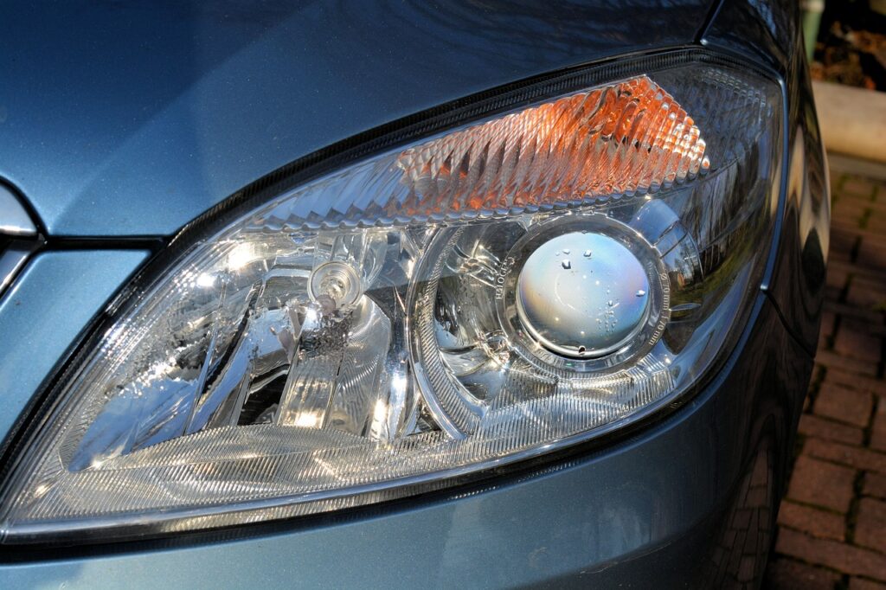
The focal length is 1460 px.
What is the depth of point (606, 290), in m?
1.434
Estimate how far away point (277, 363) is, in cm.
143.8
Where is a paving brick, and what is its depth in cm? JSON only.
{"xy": [821, 484], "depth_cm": 278.8}
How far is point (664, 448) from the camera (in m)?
1.417
